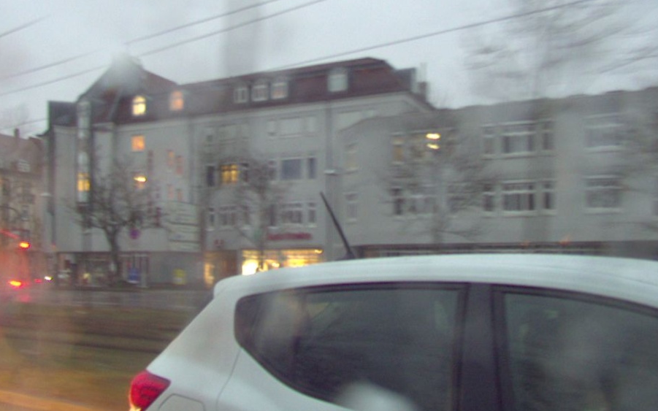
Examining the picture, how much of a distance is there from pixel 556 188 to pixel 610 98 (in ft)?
17.7

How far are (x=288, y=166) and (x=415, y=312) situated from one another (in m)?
53.6

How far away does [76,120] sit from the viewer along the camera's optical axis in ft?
203

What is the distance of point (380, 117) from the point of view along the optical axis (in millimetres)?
52780

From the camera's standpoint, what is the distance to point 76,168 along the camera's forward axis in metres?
61.6

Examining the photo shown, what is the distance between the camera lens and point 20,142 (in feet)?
86.1

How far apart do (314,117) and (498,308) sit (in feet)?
175

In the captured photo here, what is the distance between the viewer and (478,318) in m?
2.15

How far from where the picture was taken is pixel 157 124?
6038 cm

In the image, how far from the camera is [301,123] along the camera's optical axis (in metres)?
55.3

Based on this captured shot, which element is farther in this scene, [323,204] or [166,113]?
[166,113]

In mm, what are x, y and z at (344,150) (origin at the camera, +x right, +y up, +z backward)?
(988, 3652, -50447)

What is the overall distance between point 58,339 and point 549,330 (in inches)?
505

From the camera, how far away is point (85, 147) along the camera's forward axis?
6411cm

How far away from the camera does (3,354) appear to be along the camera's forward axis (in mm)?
10553

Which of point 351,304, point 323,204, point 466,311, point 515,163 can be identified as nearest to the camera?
point 466,311

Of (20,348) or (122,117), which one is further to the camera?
(122,117)

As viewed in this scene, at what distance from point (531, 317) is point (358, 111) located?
51987 mm

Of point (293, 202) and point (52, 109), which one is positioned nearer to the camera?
point (293, 202)

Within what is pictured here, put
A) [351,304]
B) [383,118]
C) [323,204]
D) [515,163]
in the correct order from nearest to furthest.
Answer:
[351,304] < [515,163] < [383,118] < [323,204]

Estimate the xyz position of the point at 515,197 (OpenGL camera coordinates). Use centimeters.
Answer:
(1071, 38, -4359)

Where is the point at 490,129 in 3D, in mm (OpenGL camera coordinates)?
(9410, 4287, -44503)

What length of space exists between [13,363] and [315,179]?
4516cm
